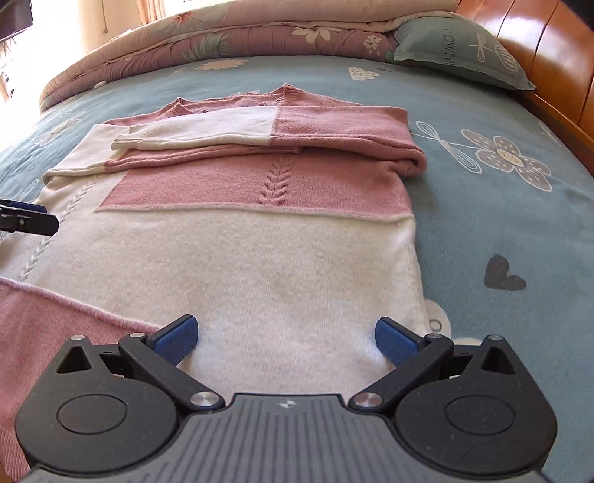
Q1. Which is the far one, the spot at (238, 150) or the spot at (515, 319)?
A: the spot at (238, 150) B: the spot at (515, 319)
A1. A

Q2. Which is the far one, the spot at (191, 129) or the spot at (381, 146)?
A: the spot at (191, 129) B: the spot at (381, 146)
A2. A

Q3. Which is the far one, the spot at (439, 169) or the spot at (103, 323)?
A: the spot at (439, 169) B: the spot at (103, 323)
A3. A

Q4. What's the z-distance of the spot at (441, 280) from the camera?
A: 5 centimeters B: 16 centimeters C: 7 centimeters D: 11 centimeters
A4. B

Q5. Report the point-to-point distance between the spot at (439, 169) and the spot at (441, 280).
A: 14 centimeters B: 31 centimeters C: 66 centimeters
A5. A

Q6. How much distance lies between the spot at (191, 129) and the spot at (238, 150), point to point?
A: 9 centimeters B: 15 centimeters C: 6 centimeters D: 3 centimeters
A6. A

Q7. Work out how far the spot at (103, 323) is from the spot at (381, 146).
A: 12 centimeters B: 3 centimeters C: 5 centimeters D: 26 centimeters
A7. D

